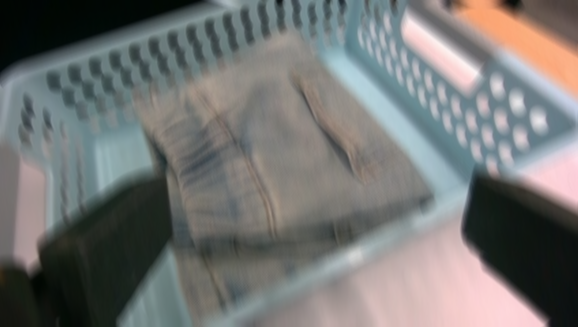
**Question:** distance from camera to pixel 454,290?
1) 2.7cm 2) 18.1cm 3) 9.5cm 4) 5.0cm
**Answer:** 2) 18.1cm

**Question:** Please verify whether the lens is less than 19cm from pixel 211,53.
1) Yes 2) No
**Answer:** 2) No

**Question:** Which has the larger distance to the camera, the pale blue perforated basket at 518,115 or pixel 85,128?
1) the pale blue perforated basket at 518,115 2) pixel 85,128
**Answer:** 2) pixel 85,128

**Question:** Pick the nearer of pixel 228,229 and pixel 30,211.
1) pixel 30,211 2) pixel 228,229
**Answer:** 2) pixel 228,229

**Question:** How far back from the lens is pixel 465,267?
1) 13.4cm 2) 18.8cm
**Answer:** 2) 18.8cm

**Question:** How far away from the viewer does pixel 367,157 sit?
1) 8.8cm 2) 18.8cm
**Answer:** 2) 18.8cm

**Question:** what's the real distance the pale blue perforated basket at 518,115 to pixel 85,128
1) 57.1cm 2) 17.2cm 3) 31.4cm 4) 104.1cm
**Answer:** 3) 31.4cm

